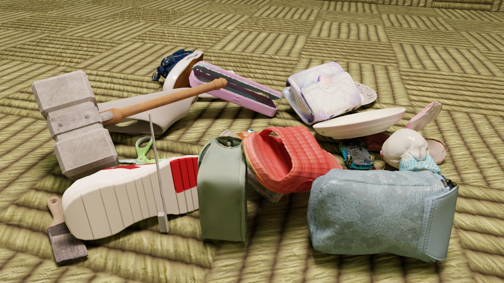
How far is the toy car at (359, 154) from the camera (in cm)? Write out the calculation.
Edge pixels: (343, 156), (374, 156)
True span parallel to the image plane ~ 5.8 cm
Apparent span = 374 - 343 = 31 px
Focal length ~ 360 px
Distance from the camera = focal length * true span / apparent span = 360 * 5.8 / 31 = 67.4 cm
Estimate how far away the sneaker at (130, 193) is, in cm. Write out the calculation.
Edge pixels: (62, 213), (196, 180)
True span parallel to the image plane ~ 21.1 cm
Apparent span = sqrt((196 - 62)**2 + (213 - 180)**2) = 138 px
Distance from the camera = focal length * true span / apparent span = 360 * 21.1 / 138 = 55.0 cm
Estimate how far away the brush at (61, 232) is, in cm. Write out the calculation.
Edge pixels: (51, 196), (73, 261)
True span parallel to the image plane ~ 9.6 cm
Apparent span = sqrt((73 - 51)**2 + (261 - 196)**2) = 69 px
Distance from the camera = focal length * true span / apparent span = 360 * 9.6 / 69 = 50.1 cm
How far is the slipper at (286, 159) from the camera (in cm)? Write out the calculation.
Edge pixels: (246, 163), (339, 163)
True span parallel to the image plane ~ 13.9 cm
Apparent span = 339 - 246 = 93 px
Distance from the camera = focal length * true span / apparent span = 360 * 13.9 / 93 = 53.8 cm
